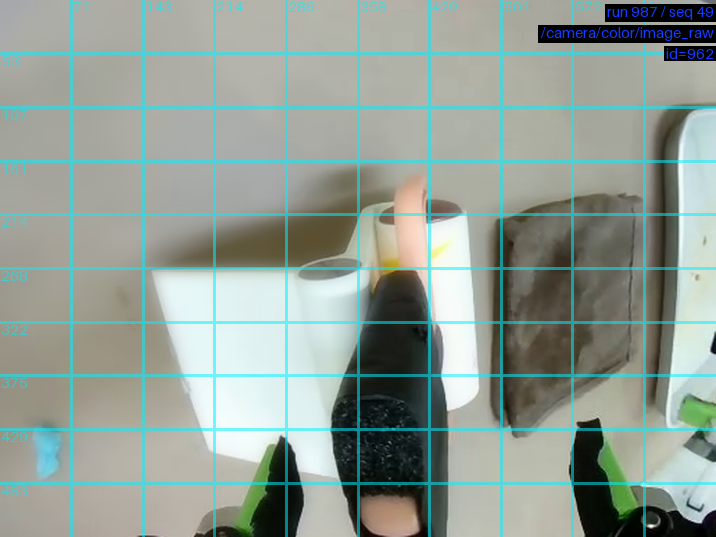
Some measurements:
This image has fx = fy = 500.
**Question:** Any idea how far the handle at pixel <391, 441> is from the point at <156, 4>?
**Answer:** 20.9 cm

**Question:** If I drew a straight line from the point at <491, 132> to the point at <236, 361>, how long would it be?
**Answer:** 20.6 cm

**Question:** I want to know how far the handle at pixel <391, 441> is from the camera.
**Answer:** 11.0 cm

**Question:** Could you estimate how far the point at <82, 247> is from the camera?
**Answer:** 20.6 cm

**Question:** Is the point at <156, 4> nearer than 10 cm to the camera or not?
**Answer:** no

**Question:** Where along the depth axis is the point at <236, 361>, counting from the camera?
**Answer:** 21.7 cm

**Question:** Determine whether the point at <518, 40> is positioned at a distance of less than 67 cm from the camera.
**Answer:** yes

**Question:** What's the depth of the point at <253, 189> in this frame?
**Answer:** 24.0 cm

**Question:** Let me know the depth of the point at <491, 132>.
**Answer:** 30.2 cm

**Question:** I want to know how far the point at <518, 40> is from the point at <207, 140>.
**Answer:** 21.0 cm

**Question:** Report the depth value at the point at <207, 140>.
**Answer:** 22.4 cm

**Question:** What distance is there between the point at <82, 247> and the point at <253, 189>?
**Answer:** 8.6 cm

